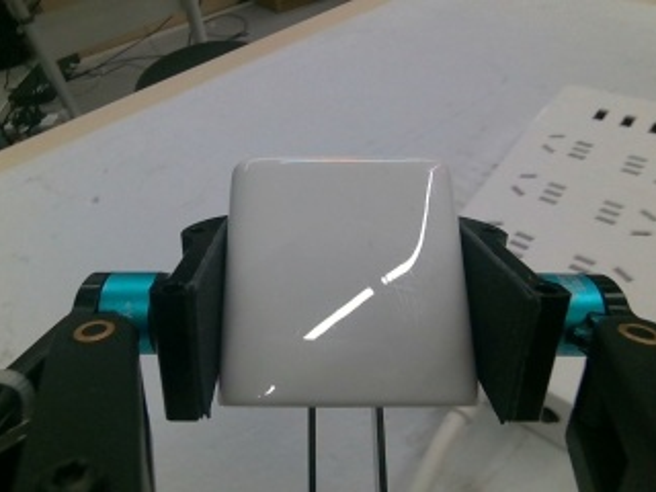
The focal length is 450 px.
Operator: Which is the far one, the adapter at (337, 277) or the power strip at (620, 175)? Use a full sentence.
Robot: Between the adapter at (337, 277) and the power strip at (620, 175), the greater distance from the camera belongs to the power strip.
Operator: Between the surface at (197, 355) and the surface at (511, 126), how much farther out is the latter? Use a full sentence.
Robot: The distance from the camera to the surface at (511, 126) exceeds that to the surface at (197, 355) by 244 mm.
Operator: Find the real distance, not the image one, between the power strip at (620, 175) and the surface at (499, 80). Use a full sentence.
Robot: The real-world distance between the power strip at (620, 175) and the surface at (499, 80) is approximately 165 mm.
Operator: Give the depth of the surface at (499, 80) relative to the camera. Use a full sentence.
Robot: The surface at (499, 80) is at a depth of 363 mm.
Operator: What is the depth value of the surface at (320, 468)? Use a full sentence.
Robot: The distance from the camera to the surface at (320, 468) is 169 mm.
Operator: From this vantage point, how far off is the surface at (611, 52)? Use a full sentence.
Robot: The depth of the surface at (611, 52) is 383 mm.
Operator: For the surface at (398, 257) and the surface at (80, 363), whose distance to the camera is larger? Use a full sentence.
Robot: Between the surface at (398, 257) and the surface at (80, 363), the more distant from the lens is the surface at (398, 257).
